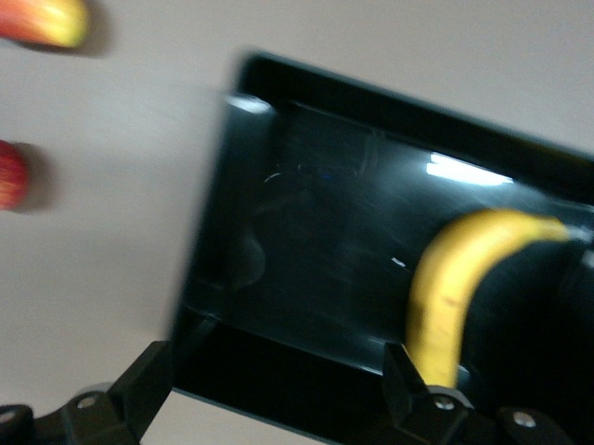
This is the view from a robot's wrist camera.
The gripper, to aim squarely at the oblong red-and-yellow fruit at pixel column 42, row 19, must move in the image up.
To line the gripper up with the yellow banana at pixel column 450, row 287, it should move 132 mm right and 1 mm up.
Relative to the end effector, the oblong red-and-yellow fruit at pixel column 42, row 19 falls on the left.
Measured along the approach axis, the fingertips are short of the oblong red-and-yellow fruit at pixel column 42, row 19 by 138 mm.
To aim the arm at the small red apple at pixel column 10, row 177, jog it 252 mm left and 92 mm up.
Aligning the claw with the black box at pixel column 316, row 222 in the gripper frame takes 26 mm right and 51 mm up.
